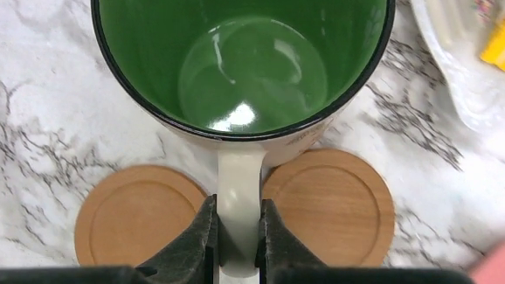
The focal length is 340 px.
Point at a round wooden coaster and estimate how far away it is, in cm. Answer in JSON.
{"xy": [137, 211], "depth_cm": 21.5}
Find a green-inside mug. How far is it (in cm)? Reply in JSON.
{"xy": [242, 47], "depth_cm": 18.3}
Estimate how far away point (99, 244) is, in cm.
21.4
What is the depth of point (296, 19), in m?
0.17
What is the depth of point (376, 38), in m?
0.12
